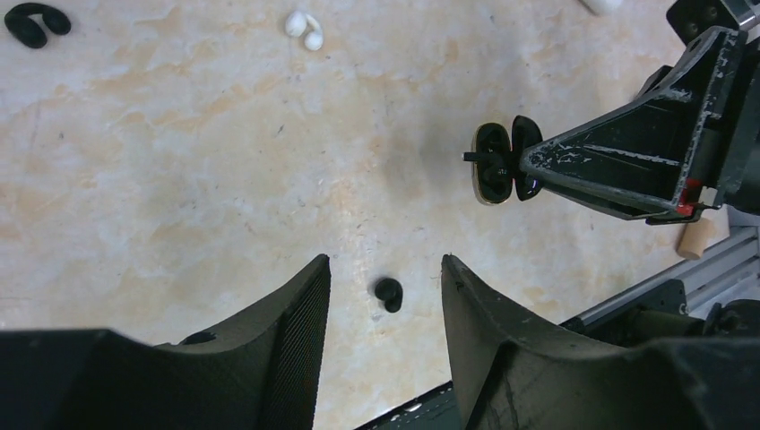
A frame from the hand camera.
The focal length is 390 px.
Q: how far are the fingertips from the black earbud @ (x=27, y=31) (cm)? around 22.4 cm
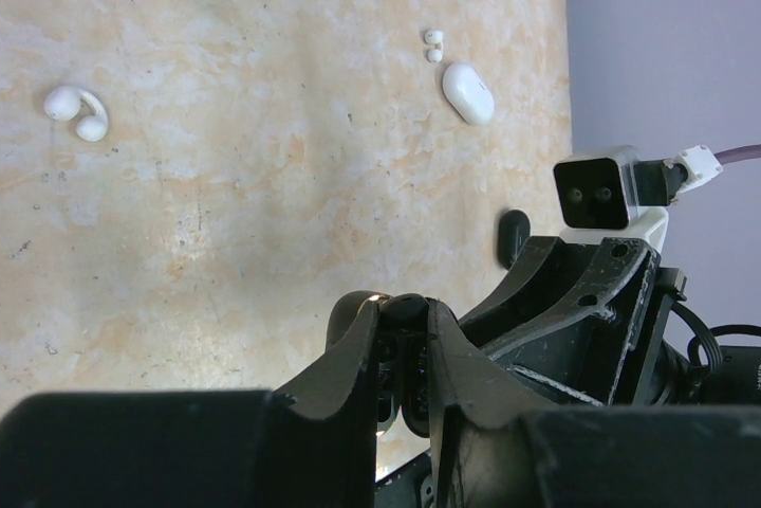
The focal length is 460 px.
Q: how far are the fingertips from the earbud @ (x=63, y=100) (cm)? around 20.3 cm
